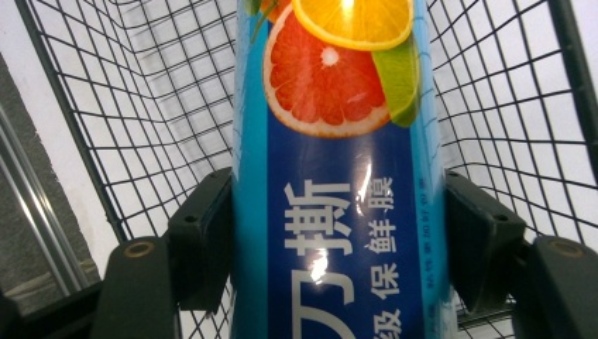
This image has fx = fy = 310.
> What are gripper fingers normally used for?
They are used for grasping and holding objects.
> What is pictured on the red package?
The package is blue, showing citrus fruit.
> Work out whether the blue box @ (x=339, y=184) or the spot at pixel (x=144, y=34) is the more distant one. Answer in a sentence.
Checking the blue box @ (x=339, y=184) against the spot at pixel (x=144, y=34), the farther from the camera turns out to be the spot at pixel (x=144, y=34).
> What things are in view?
A blue package with fruit pictures and Chinese text, a dark wire basket, black gripper fingers and a shiny metal bar are in view.
